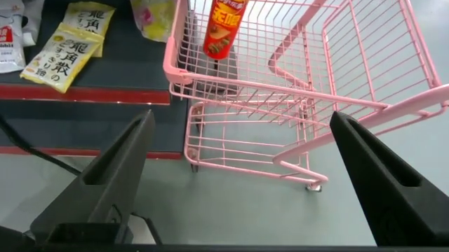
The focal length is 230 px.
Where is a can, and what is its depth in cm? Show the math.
Pixel: (223, 20)
Opposite edges: (208, 21), (237, 31)
Apparent size = sqrt((237 - 208)**2 + (31 - 21)**2) = 31 px
Physical size ~ 6.1 cm
Distance from the camera = focal length * physical size / apparent size = 230 * 6.1 / 31 = 45.3 cm
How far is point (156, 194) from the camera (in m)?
1.030
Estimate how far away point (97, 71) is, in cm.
61.6
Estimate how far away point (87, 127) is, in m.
0.961
